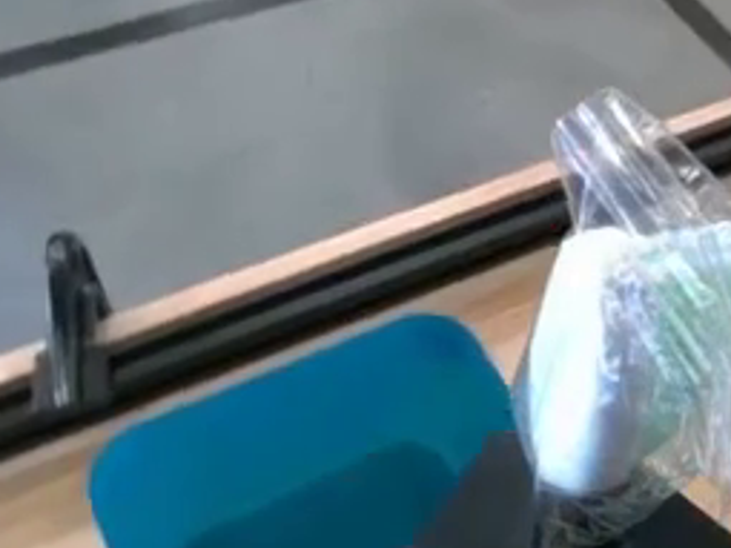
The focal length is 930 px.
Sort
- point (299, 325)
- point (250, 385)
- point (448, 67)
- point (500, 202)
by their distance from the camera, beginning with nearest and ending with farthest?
point (250, 385)
point (299, 325)
point (500, 202)
point (448, 67)

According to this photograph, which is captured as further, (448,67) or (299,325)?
(448,67)

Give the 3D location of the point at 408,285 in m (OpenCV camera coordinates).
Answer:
(0.019, 0.005, 0.393)

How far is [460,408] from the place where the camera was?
0.327 metres

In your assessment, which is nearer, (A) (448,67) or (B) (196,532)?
(B) (196,532)

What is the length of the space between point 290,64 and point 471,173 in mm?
441

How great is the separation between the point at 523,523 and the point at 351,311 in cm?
30.9

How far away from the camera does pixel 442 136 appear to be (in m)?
1.717

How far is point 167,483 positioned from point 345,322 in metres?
0.125

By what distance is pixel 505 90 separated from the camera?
180.2 cm

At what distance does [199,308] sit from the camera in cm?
37.5

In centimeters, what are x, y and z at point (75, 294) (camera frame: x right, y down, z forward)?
(-10.6, 0.8, 35.6)

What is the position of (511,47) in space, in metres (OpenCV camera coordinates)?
(0.299, -0.456, 1.887)

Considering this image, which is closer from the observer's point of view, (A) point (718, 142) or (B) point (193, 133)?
(A) point (718, 142)

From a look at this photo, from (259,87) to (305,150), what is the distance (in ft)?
0.630

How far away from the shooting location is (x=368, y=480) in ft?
1.122

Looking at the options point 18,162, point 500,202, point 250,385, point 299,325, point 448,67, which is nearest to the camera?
point 250,385

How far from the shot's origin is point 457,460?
13.45 inches

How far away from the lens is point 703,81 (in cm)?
182.6

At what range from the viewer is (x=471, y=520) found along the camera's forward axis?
79mm

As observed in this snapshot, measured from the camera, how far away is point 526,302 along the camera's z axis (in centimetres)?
39.4

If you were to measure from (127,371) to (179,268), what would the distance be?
1.182 metres

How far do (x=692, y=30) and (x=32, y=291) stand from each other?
138.7 cm
